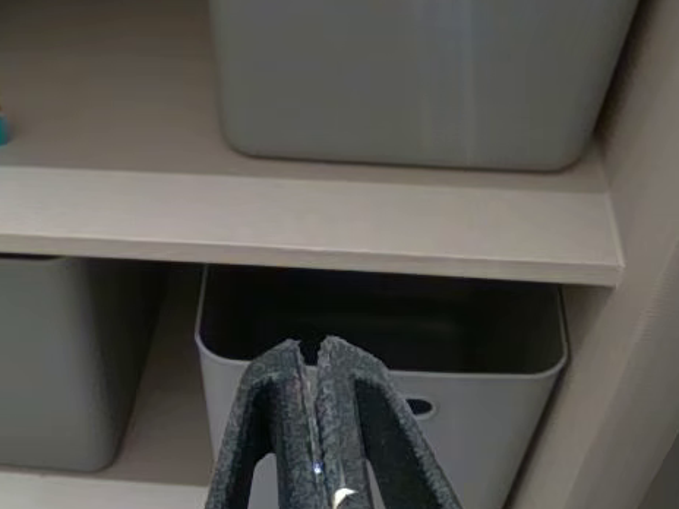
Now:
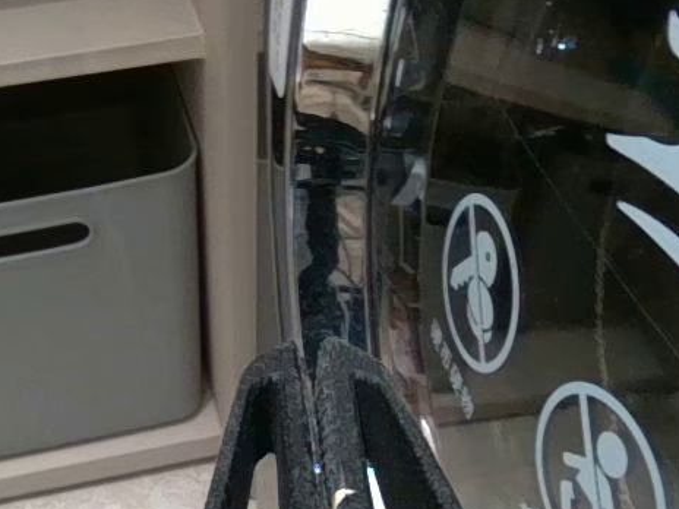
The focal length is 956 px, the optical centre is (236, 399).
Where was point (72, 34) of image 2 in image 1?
[480, 232]
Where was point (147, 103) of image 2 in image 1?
hidden
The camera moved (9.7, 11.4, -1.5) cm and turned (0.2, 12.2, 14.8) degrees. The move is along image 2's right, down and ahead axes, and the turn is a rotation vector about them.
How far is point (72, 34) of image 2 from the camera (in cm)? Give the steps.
In image 1: (480, 232)
Lens distortion: small
Without the rotation = (480, 232) rotated by (-0.2, -12.2, -14.8) degrees = (225, 210)
Parallax in y = 210 - 34 = 176 px
Pixels from centre = 210 - 399 = -189 px
Depth = (focal length * move down - pixels from centre * move ahead) / parallax = (956 * 11.4 - (-189) * (-1.5)) / 176 = (10898.4 - 283.5) / 176 = 10614.9 / 176 = 60.3 cm
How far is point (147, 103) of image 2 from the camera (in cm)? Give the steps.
In image 1: hidden, so can't triangulate
Estimated depth ~ 84.6 cm
